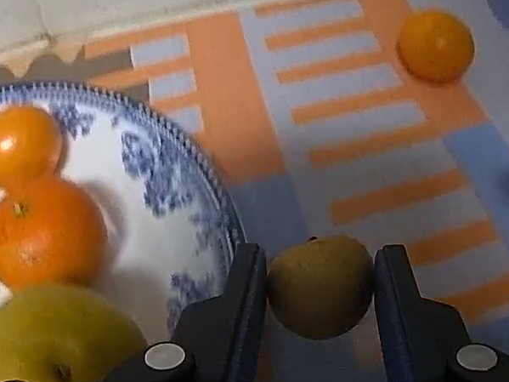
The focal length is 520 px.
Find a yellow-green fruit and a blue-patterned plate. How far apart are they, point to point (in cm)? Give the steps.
Yellow-green fruit: pixel (318, 280), depth ≈ 11.4 cm
Blue-patterned plate: pixel (172, 219), depth ≈ 16.5 cm
Difference in the image plane ≈ 4.8 cm
Depth difference = 16.5 − 11.4 = 5.1 cm
Straight-line distance = √(difference in the image plane² + depth difference²) = √(4.8² + 5.1²) = 7.0 cm
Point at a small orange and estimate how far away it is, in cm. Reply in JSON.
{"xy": [44, 234], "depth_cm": 13.4}
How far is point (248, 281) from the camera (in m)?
0.103
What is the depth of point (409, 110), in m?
0.212
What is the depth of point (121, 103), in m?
0.200
